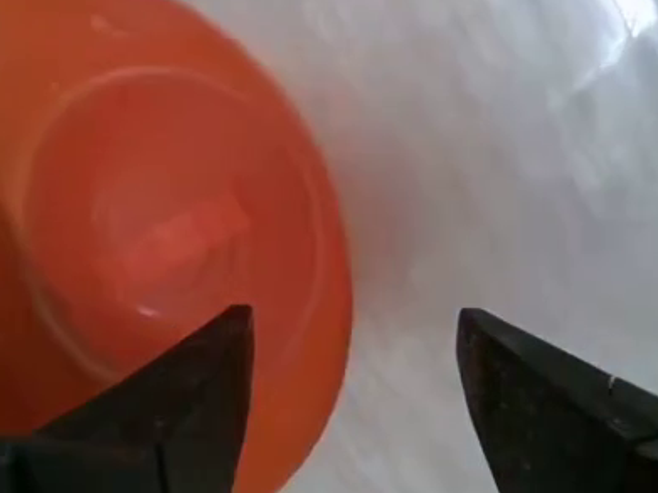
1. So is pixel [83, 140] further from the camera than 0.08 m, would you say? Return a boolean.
True
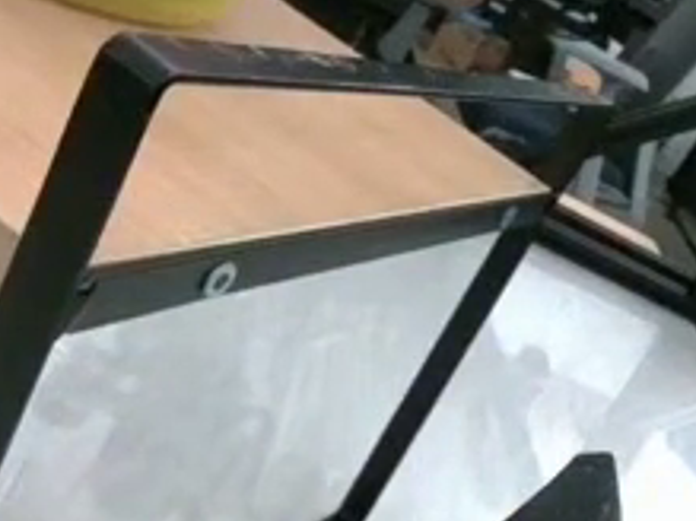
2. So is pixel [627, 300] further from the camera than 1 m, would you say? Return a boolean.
False
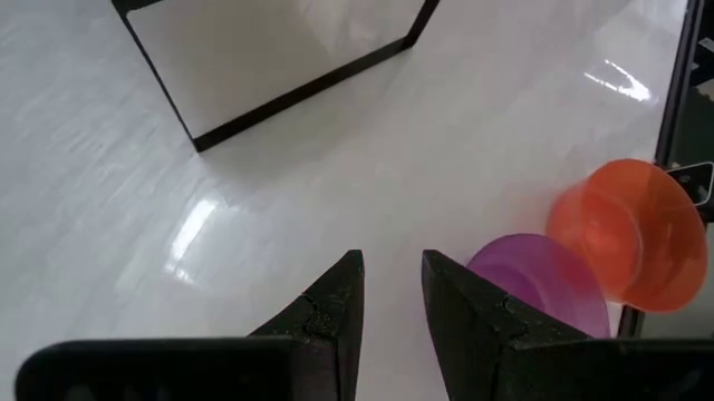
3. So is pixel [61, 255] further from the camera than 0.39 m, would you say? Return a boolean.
False
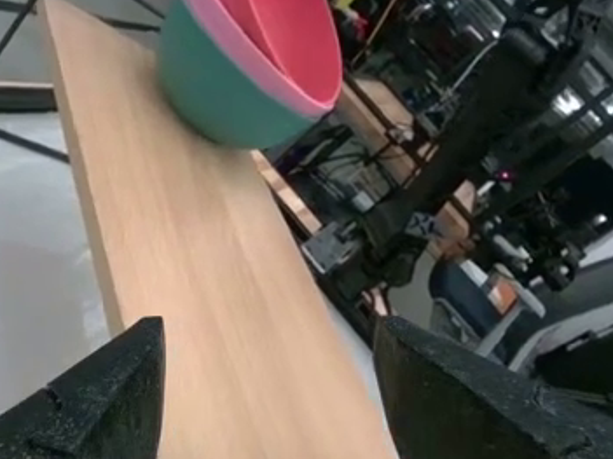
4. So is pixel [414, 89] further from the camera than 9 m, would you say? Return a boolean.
False
